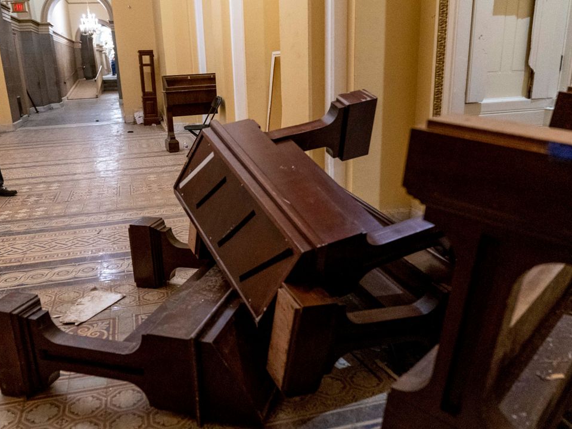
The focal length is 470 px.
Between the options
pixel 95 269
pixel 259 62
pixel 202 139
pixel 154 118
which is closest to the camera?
pixel 202 139

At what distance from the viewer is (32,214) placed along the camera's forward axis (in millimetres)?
4377

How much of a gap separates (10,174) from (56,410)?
17.8 feet

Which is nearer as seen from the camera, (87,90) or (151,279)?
(151,279)

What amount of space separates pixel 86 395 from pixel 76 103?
1877cm

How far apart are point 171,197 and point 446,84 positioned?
2837 millimetres

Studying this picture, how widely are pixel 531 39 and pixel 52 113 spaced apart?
14766 mm

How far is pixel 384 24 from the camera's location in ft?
10.5

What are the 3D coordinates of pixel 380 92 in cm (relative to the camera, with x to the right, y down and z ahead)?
(65, -85, 332)

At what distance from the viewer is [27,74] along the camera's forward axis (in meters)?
14.5

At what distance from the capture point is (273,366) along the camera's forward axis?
1476mm

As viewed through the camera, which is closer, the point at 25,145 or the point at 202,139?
the point at 202,139

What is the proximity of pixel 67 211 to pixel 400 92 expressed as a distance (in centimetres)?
319

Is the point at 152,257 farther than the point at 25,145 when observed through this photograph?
No

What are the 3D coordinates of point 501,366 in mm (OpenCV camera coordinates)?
(555, 391, 1255)

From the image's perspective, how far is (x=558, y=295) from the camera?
1.65 m

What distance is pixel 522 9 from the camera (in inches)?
125

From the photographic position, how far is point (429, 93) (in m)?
3.26

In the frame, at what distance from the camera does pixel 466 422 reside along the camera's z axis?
114cm

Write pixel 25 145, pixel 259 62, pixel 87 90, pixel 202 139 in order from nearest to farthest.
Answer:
1. pixel 202 139
2. pixel 259 62
3. pixel 25 145
4. pixel 87 90

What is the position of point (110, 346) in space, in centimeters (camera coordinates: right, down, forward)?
(-64, 48, 168)

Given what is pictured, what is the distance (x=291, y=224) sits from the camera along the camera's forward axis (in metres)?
1.49

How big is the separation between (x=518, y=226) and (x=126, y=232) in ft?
11.1
